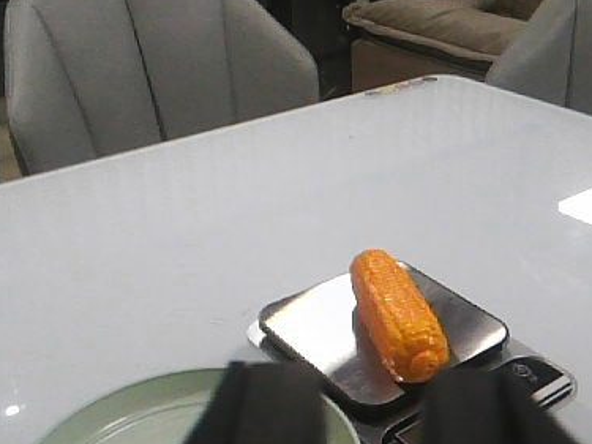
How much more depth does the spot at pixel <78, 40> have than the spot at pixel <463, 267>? by 0.53 m
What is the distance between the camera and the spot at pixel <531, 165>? About 0.87 m.
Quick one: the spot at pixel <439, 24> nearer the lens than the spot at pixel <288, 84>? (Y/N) N
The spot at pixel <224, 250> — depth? 0.73 m or so.
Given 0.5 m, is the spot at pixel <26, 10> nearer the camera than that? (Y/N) N
